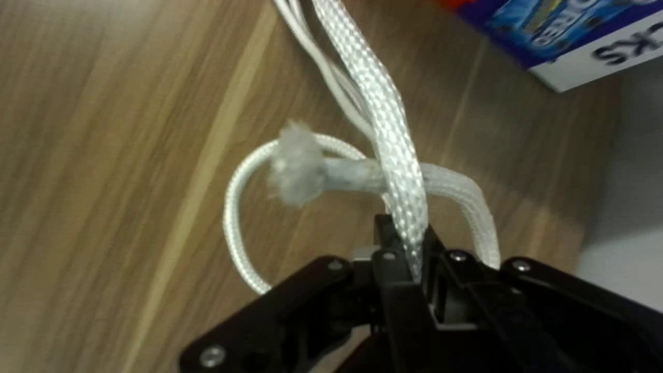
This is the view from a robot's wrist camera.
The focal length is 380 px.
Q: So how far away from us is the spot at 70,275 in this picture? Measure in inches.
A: Around 8.7 inches.
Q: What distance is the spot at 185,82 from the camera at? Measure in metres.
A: Around 0.241 metres.
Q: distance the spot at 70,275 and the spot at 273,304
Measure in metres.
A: Around 0.184 metres.
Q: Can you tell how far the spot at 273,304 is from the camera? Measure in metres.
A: Around 0.101 metres.
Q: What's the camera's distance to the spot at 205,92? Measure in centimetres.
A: Around 24.4 centimetres.
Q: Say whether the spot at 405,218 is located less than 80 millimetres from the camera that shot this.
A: Nope.
